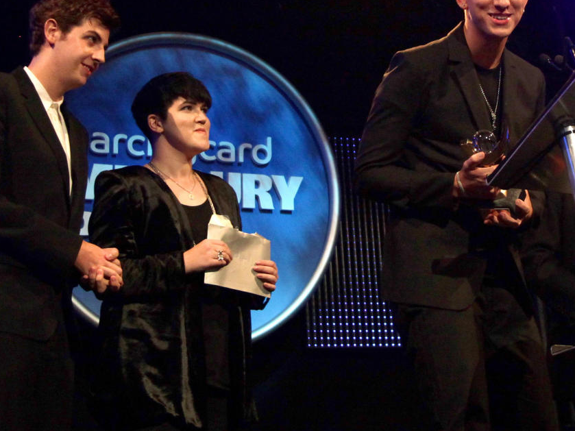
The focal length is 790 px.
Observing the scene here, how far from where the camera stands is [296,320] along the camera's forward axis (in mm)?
3318

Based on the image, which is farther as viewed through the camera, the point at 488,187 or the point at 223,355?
the point at 223,355

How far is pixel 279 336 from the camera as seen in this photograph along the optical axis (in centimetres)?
325

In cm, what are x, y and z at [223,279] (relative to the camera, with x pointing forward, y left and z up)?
(220, 18, -18)

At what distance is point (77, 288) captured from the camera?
317cm

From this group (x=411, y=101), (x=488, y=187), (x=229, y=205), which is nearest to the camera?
(x=488, y=187)

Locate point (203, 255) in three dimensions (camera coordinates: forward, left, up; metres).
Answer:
(2.17, 0.23, -0.11)

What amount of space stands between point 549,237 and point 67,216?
5.29 ft

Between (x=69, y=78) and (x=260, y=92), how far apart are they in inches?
52.0

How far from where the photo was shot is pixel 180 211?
2.37 m

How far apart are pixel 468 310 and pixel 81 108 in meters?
1.98

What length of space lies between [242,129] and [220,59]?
0.34m

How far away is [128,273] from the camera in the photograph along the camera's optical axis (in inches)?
85.5

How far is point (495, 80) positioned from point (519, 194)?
0.49 metres

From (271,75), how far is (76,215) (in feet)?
5.15

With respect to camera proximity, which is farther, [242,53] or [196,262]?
[242,53]

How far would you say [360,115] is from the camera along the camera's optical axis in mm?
3701

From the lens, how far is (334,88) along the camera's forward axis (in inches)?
145

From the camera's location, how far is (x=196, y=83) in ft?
8.66

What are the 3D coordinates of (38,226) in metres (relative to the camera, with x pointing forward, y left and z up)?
(1.93, 0.60, -0.03)

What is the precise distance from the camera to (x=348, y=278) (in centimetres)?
349

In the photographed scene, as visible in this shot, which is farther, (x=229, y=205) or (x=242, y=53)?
(x=242, y=53)

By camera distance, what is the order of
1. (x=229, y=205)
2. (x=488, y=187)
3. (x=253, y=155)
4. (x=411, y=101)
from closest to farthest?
(x=488, y=187) < (x=411, y=101) < (x=229, y=205) < (x=253, y=155)
